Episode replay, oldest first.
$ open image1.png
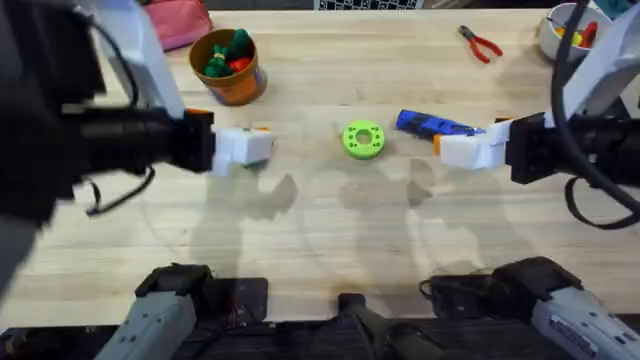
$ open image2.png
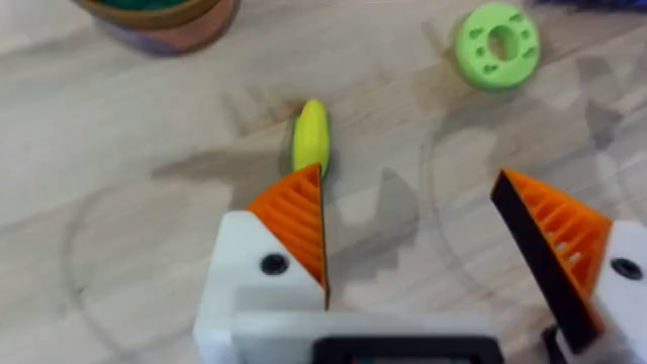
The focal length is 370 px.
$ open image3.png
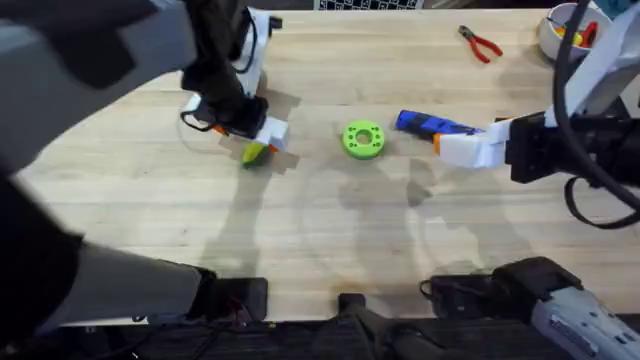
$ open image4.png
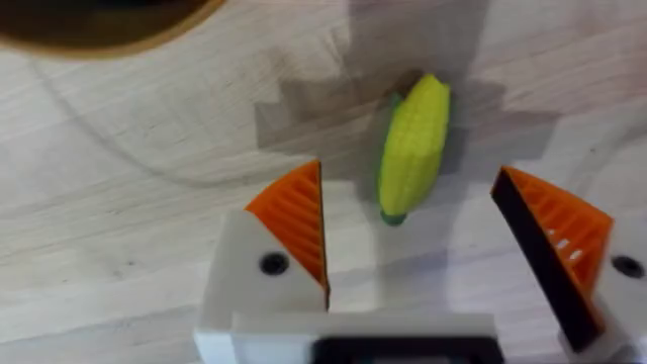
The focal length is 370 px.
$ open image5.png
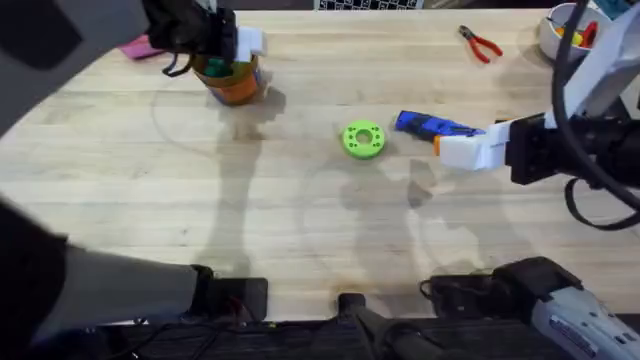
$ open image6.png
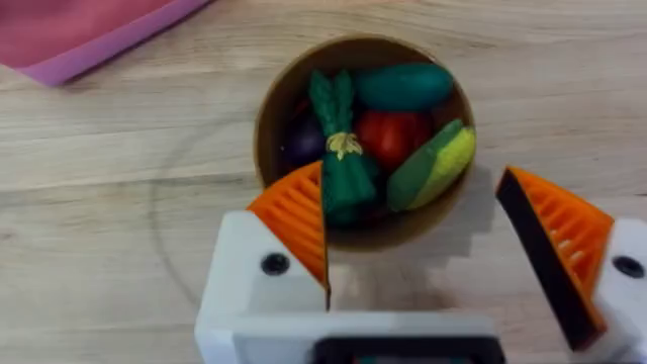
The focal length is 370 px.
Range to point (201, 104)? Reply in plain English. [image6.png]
The camera is 35.1 cm from point (201, 104).

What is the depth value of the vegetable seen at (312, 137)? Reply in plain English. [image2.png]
The camera is 33.3 cm from the vegetable seen at (312, 137).

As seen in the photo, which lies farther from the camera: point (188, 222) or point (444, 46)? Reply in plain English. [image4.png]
The farther one is point (188, 222).

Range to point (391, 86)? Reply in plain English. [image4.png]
About 21.0 cm.

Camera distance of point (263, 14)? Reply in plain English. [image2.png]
Roughly 37.9 cm.

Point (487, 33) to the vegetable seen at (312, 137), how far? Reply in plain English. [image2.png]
23.6 cm

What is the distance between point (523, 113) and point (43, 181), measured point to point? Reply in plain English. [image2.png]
That's roughly 49.0 cm.

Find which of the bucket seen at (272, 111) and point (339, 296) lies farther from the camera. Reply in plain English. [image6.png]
Point (339, 296), by depth.

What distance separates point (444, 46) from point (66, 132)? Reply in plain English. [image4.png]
approx 23.0 cm

